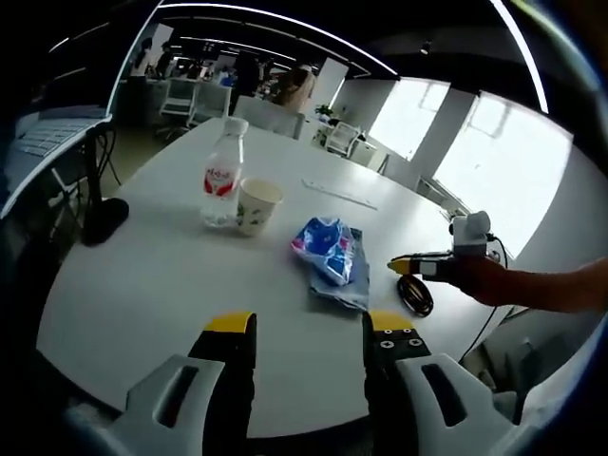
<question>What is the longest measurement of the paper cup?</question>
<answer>About 0.092 metres.</answer>
